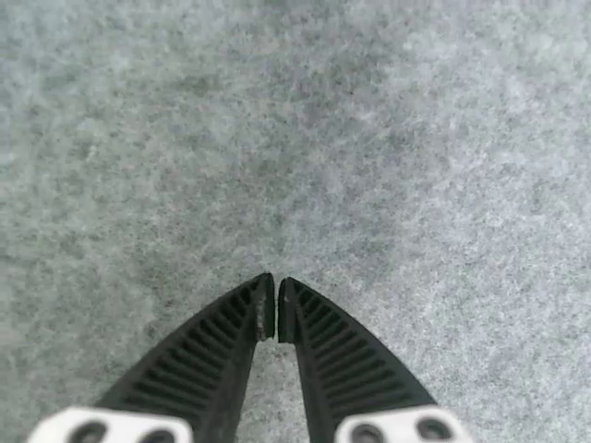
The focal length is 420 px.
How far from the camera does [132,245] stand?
0.12m

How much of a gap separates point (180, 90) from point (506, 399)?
148 mm

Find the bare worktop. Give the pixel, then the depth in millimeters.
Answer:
(277, 111), 126 millimeters

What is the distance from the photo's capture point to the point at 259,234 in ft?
0.42

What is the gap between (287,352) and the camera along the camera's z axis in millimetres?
133

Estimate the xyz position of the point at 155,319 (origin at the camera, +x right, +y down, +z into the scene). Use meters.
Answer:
(-0.041, 0.031, 0.128)

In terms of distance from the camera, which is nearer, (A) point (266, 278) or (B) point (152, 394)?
(B) point (152, 394)

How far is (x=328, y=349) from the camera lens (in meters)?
0.10

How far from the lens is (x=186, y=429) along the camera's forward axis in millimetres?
72

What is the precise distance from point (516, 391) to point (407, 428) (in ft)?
0.32

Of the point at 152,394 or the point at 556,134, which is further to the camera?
the point at 556,134

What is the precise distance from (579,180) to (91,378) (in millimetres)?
168

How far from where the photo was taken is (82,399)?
0.413 feet

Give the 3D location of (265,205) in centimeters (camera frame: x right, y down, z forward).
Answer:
(-0.8, -0.3, 12.9)

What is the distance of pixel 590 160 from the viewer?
0.461 ft

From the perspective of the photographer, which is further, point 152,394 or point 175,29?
point 175,29

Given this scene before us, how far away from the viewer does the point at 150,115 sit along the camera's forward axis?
0.12 meters
